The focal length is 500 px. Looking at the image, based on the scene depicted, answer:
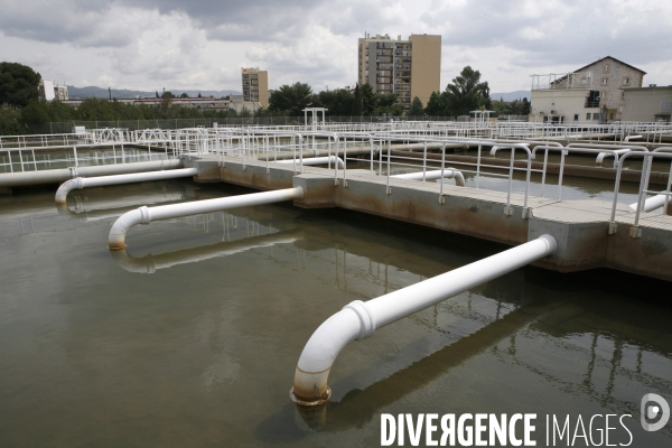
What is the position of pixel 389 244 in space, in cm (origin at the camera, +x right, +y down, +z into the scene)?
(111, 43, 1036)

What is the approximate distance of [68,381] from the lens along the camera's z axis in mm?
5219

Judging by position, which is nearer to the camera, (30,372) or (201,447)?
(201,447)

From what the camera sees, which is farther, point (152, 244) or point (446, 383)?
point (152, 244)

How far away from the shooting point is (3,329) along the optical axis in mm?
6422

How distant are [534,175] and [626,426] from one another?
19121 mm

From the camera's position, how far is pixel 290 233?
1138cm

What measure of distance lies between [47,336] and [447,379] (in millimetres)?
4909

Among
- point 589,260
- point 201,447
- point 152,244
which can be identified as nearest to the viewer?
point 201,447

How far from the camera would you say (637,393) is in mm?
5043

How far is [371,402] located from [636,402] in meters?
2.63

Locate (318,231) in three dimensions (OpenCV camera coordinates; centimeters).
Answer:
(-40, 17, 1154)

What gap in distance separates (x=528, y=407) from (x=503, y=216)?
474cm

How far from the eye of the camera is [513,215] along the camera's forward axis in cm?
879

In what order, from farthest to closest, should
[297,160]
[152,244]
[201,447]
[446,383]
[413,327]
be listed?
[297,160] → [152,244] → [413,327] → [446,383] → [201,447]

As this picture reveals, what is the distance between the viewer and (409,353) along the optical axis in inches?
227

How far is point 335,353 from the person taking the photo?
461cm

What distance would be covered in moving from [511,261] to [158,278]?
563 centimetres

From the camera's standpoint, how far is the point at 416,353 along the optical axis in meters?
5.76

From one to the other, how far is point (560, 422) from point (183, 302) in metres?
5.11

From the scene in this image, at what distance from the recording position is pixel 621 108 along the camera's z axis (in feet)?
189

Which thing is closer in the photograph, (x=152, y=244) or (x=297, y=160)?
(x=152, y=244)

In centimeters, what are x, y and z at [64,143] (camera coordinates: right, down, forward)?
(-1583, -467, 2892)
